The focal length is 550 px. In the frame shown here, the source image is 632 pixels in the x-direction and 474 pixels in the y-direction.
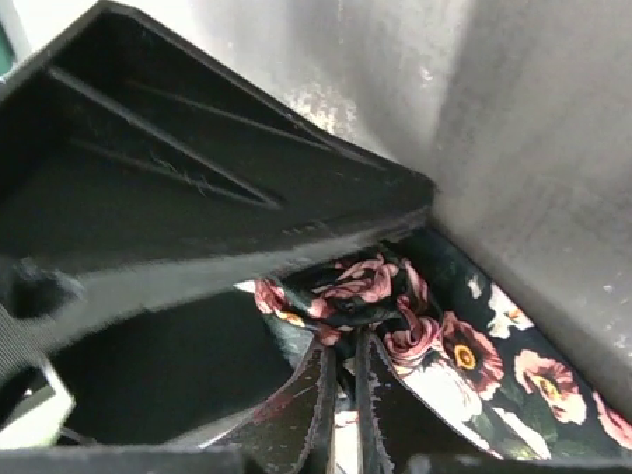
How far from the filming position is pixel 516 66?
0.09 m

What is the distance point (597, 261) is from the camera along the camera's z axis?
0.10m

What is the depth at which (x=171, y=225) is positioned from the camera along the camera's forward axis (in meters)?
0.10

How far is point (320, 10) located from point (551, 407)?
105mm

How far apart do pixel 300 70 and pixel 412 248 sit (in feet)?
0.18

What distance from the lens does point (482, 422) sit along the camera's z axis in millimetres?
143

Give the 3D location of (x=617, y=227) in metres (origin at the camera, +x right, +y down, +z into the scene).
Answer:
(0.053, -0.002, 0.092)

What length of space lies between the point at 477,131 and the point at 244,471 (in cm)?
8.9

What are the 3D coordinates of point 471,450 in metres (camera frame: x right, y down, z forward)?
(0.021, 0.029, 0.071)

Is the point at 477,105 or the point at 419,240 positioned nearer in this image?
the point at 477,105

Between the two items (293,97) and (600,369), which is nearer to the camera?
(600,369)

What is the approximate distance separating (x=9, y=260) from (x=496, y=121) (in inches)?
3.35

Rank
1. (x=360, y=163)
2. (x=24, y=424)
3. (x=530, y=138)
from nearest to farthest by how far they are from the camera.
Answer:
1. (x=530, y=138)
2. (x=360, y=163)
3. (x=24, y=424)

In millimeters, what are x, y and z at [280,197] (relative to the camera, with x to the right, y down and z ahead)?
(-7, -8, 109)

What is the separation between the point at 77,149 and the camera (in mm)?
112

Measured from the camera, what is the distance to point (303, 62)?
14.1 cm

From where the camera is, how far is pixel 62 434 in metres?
0.15

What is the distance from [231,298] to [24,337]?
8.8cm

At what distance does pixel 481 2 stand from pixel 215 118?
0.06m

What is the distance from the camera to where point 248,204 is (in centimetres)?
10.8

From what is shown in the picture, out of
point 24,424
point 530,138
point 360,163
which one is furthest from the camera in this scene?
point 24,424

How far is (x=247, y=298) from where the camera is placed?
0.18 meters

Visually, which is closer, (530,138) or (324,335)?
(530,138)
